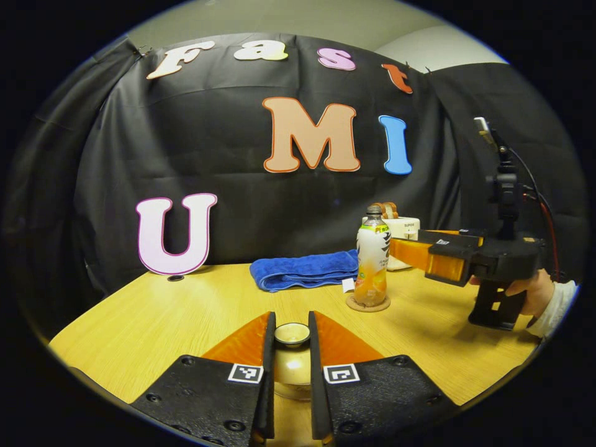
Which has the lower depth value, the surface at (170, 305) or the surface at (399, 182)? Tell me briefly.
Answer: The surface at (170, 305), by the look of it.
The surface at (170, 305) is how far from the surface at (387, 111)? Answer in a sentence.
Answer: They're about 1130 mm apart.
Is the camera more than 40 mm away from the surface at (332, 354)?
Answer: yes
Work out how far the surface at (387, 111) is from the camera's viewpoint. Answer in a sentence.
Answer: That's 723 mm.
Depth of the surface at (351, 264) from the viewer? Answer in a sentence.
Answer: It's 564 mm away.
Estimate the camera's range to the surface at (313, 368). Tell me briefly.
Answer: About 71 mm.
In this picture, how far from the camera is the surface at (298, 172)? Tell me briefly.
Answer: About 678 mm.
